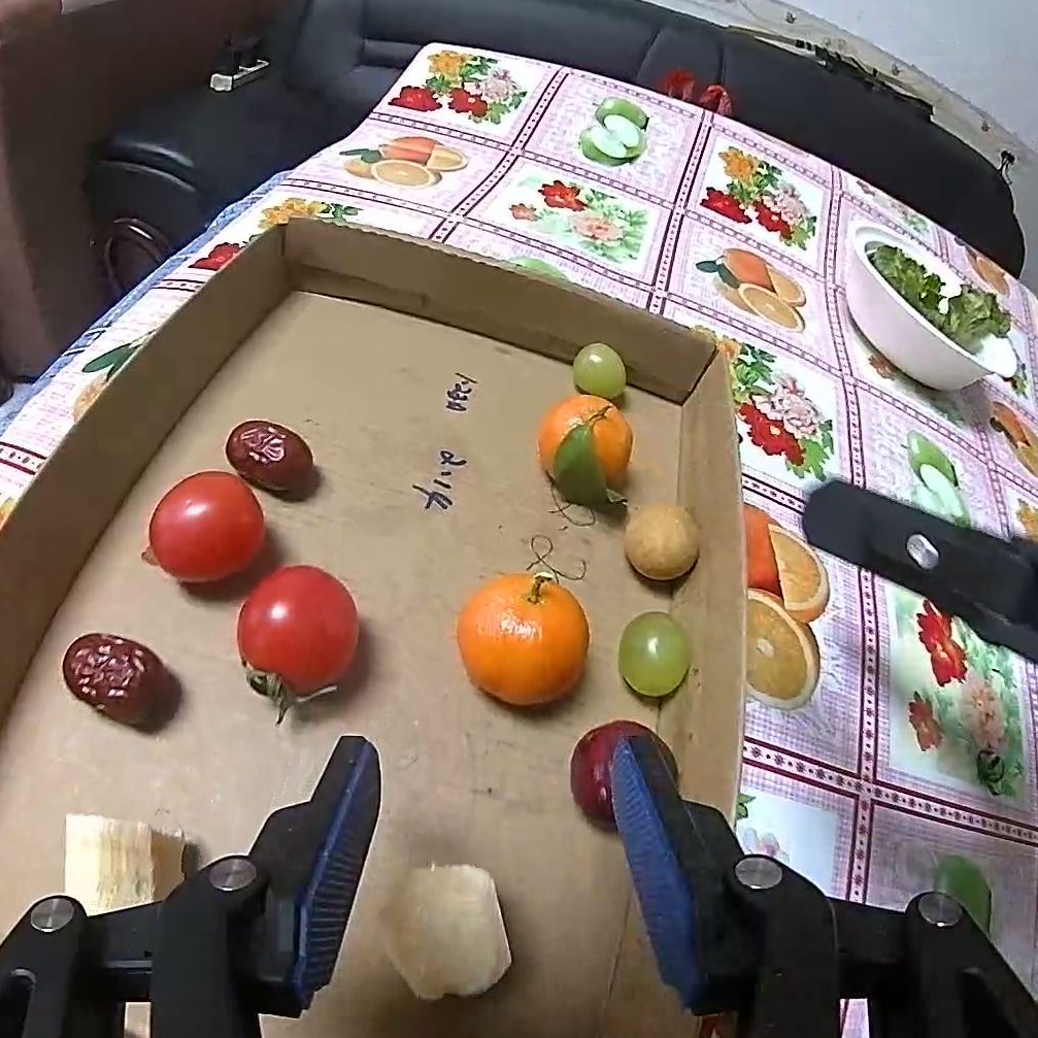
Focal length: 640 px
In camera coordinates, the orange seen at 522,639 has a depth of 6.4 inches.
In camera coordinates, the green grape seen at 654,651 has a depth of 7.2 inches.
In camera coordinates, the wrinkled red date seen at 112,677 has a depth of 5.7 inches.
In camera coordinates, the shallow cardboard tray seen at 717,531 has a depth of 8.0 inches.
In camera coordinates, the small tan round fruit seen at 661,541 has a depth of 8.0 inches.
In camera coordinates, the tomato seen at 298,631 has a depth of 6.0 inches.
